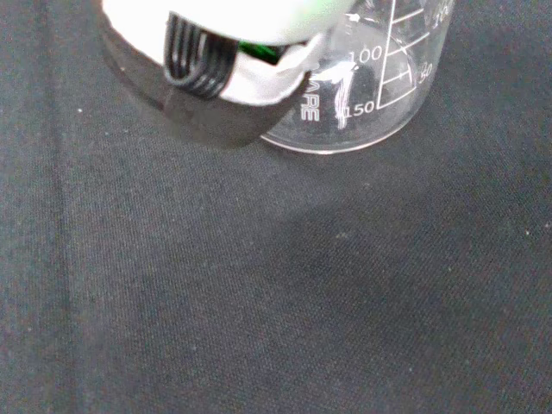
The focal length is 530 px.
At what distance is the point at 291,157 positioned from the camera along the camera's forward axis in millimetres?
149

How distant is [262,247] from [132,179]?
0.138 feet

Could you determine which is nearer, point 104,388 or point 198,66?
point 198,66

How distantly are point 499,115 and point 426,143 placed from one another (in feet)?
0.083

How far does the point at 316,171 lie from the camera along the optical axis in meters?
0.146

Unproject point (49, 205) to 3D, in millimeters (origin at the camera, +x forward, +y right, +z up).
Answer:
(141, -61, 1)

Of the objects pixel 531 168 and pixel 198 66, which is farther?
pixel 531 168

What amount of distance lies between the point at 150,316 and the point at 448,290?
7.0cm

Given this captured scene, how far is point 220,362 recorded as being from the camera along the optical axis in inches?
4.58

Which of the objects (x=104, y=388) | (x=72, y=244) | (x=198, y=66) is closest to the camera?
(x=198, y=66)

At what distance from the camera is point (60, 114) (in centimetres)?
15.9

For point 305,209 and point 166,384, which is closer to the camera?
point 166,384

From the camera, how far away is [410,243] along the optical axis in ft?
0.435

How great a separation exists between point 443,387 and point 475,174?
0.060 meters

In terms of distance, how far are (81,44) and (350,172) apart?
0.334 ft

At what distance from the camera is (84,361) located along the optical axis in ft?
0.383

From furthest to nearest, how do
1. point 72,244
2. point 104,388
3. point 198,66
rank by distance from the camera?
1. point 72,244
2. point 104,388
3. point 198,66

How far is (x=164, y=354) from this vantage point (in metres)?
0.117

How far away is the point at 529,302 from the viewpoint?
124 millimetres

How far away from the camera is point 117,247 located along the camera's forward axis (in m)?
0.133

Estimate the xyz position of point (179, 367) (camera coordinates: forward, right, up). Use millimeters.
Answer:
(116, -22, -35)

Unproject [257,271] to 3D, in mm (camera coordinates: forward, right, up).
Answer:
(129, -5, -16)
